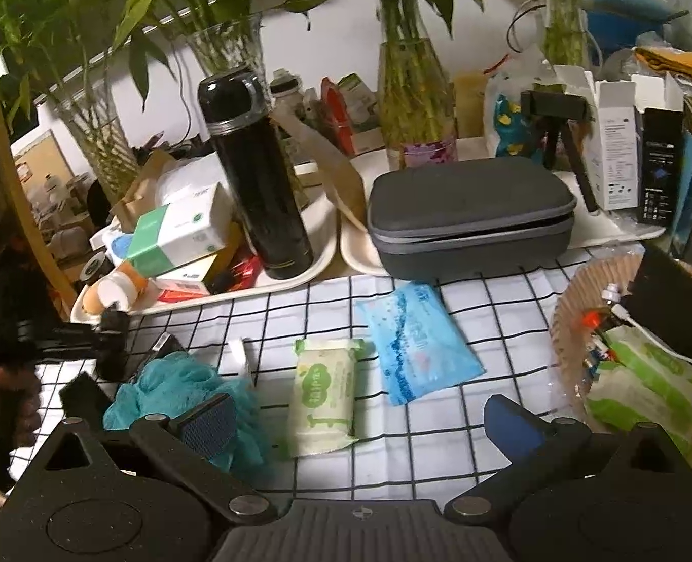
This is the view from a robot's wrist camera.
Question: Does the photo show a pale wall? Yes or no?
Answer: yes

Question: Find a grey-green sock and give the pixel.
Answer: I can't see the grey-green sock here.

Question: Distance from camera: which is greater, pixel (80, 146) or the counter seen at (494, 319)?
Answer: pixel (80, 146)

